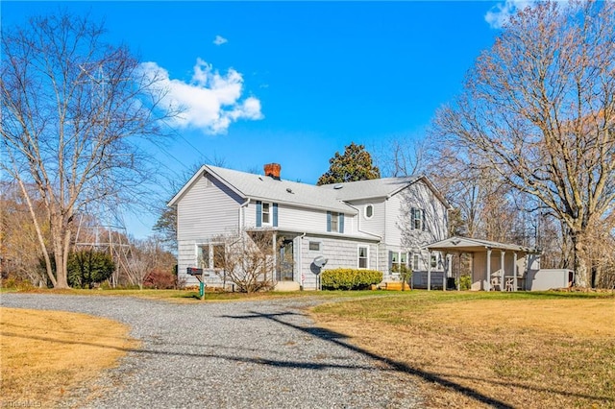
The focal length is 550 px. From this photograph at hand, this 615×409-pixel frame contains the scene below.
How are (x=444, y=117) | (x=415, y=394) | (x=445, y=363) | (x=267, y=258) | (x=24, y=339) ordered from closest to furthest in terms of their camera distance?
(x=415, y=394) < (x=445, y=363) < (x=24, y=339) < (x=267, y=258) < (x=444, y=117)

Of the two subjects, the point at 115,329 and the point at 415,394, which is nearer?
the point at 415,394

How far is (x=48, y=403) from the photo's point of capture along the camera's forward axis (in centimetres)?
537

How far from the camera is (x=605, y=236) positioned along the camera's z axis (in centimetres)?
2170

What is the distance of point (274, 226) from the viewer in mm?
25922

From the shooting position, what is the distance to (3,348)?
324 inches

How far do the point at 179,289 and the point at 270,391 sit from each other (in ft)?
70.0

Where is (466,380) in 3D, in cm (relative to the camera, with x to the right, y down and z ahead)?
(191, 212, 659)

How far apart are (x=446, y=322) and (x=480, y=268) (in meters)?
18.2

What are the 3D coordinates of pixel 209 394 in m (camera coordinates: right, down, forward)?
(-1.04, 2.01, 5.81)

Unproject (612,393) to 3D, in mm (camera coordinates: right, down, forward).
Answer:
(3399, 2104, 6117)

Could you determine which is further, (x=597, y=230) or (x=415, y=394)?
(x=597, y=230)

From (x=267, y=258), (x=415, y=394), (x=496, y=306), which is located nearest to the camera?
(x=415, y=394)

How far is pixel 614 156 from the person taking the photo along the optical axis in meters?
24.6

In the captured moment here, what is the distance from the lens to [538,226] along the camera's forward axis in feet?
146

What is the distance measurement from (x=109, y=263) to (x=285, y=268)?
9.69 meters

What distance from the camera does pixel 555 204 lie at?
25531mm

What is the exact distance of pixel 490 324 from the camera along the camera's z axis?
12.0 metres

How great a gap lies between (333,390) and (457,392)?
1367 millimetres

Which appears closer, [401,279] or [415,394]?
[415,394]

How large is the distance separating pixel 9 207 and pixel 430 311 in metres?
31.0

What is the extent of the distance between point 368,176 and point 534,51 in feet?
83.1

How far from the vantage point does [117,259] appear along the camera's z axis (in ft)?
109
